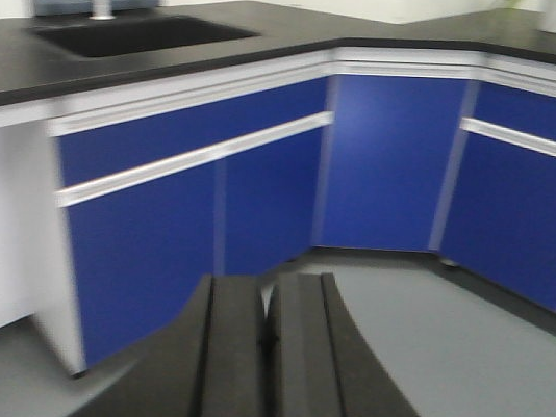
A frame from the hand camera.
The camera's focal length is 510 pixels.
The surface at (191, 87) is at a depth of 106 centimetres.
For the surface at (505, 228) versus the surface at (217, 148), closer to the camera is the surface at (217, 148).
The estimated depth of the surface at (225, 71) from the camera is 111 centimetres.
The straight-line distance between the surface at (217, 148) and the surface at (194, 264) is 31 centimetres.
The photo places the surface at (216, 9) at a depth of 164 centimetres.
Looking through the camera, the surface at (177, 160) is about 112 centimetres away.
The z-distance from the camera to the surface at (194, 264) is 129 centimetres.
